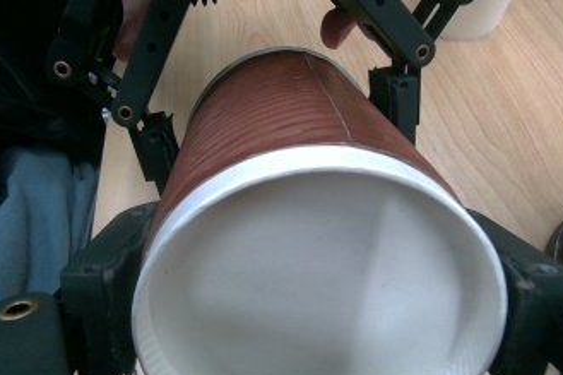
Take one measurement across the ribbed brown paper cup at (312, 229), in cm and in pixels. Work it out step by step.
True size ≈ 5.4 cm
Edge pixels: (153, 229), (480, 229)
Size in pixels = 480 − 153 = 327 px
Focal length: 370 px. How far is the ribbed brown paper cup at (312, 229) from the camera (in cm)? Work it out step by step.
Depth = focal length × true size ÷ size in pixels = 370 × 5.4 ÷ 327 = 6.1 cm
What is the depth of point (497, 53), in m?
0.257
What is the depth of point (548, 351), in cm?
6.6
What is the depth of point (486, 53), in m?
0.259
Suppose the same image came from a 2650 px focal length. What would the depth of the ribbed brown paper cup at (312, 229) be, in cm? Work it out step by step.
Depth = focal length × true size ÷ size in pixels = 2650 × 5.4 ÷ 327 = 43.8 cm
